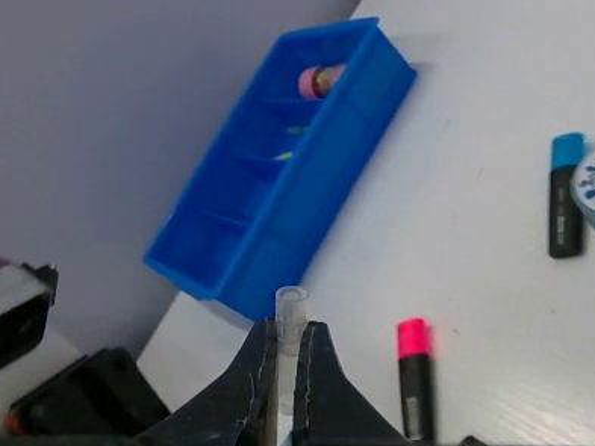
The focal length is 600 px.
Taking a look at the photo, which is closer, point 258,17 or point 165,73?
point 165,73

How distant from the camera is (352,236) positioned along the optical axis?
2.009 ft

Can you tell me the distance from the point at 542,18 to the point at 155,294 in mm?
580

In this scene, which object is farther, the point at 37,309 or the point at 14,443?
the point at 37,309

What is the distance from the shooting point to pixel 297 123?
2.551 feet

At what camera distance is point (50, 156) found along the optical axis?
28.39 inches

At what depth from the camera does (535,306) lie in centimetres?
42.5

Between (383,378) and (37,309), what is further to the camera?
(383,378)

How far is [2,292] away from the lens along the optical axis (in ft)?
0.867

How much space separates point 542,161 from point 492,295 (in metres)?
0.125

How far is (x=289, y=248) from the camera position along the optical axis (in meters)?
0.615

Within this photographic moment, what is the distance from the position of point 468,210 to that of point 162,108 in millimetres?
445

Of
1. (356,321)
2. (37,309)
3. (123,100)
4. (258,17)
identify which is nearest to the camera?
(37,309)

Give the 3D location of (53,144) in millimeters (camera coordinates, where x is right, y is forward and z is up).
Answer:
(-290, 722, 93)

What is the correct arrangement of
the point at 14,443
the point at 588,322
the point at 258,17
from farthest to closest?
the point at 258,17 > the point at 588,322 > the point at 14,443

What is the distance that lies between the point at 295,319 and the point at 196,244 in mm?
627

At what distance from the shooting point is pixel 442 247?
51.8 centimetres

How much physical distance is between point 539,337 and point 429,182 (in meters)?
0.209

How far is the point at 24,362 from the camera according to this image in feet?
0.932

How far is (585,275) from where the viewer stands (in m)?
0.410

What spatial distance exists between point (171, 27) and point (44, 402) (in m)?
0.610

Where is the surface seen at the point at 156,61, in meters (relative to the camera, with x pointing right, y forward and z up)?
(-0.179, 0.777, 0.206)

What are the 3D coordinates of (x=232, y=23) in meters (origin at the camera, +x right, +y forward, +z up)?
(-0.088, 0.827, 0.270)
